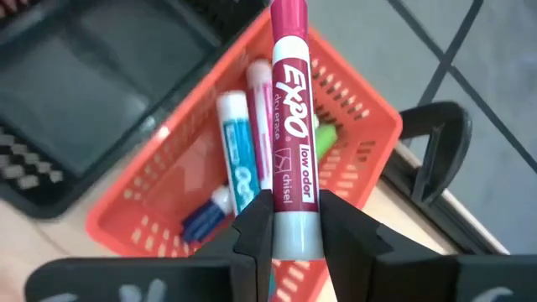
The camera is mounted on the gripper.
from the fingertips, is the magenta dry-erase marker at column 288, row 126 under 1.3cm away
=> no
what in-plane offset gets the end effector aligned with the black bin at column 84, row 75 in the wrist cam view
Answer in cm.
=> left by 12.1; up by 4.2
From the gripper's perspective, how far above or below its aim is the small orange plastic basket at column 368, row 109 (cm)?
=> up by 1.9
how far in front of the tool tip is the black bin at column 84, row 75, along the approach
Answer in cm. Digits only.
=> 6.9
